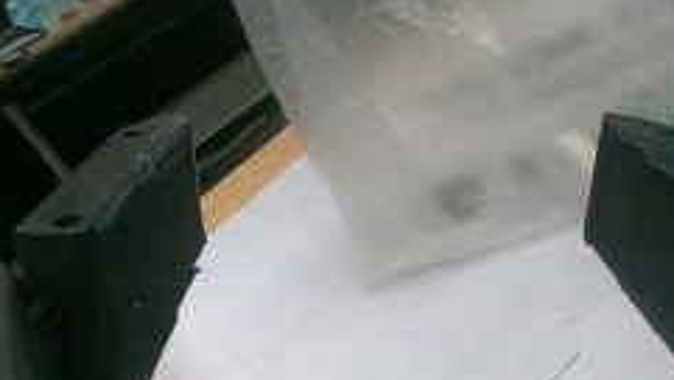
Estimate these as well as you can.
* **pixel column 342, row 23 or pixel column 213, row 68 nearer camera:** pixel column 342, row 23
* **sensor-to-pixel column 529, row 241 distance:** 31.3 cm
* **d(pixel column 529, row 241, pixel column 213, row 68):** 158.2 cm
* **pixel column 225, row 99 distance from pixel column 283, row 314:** 153.4 cm
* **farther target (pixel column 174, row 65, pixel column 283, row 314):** pixel column 174, row 65
